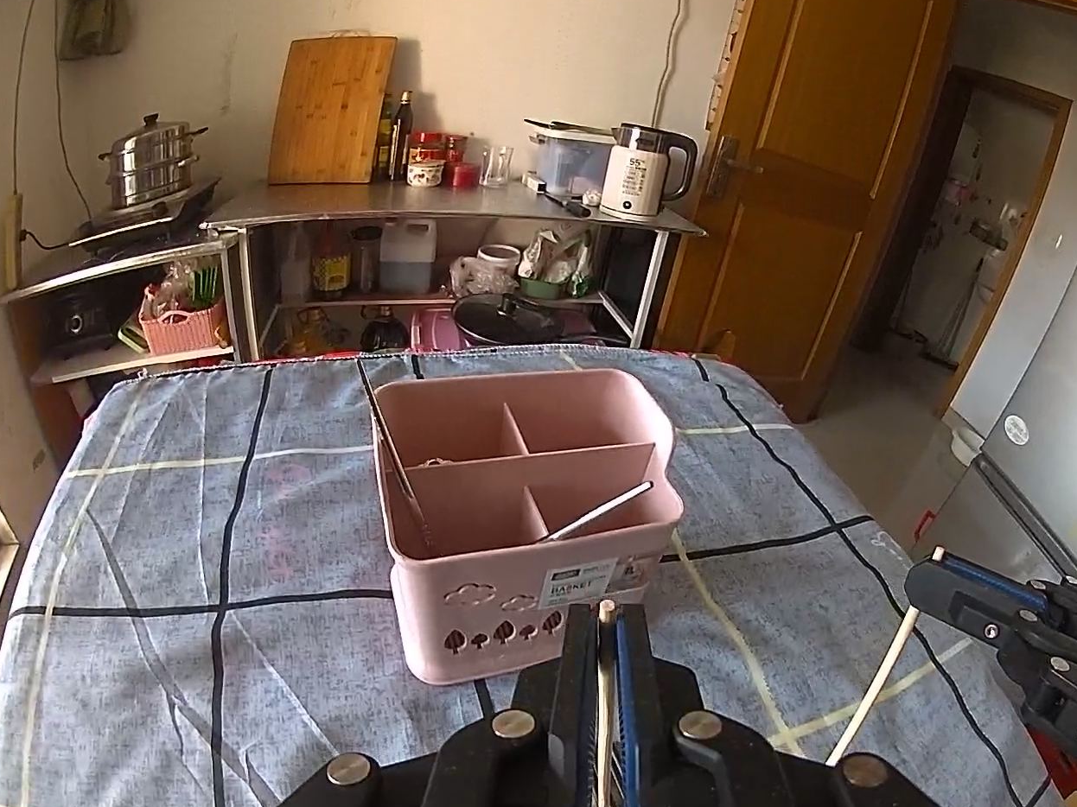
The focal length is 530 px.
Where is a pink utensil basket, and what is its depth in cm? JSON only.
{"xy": [508, 600], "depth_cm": 25.8}
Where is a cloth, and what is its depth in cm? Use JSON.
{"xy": [215, 503], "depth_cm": 32.8}
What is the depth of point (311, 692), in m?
0.251
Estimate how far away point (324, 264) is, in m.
1.229
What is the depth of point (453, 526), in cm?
26.1
